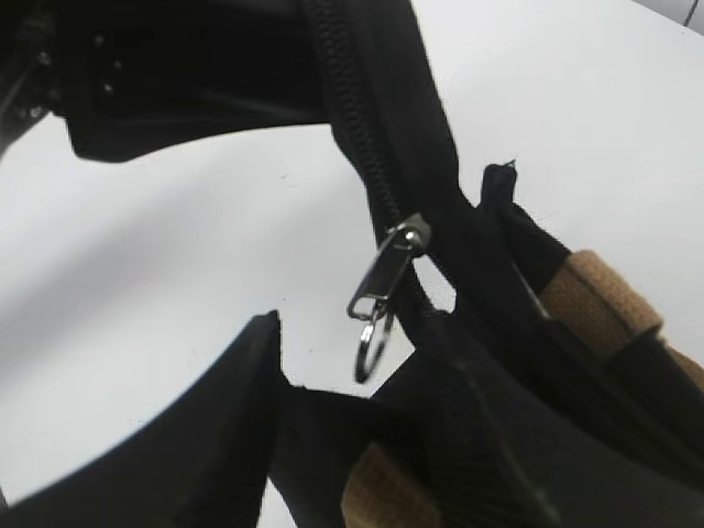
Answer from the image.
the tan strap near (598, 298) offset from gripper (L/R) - 7 cm to the right
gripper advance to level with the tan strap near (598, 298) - 2 cm
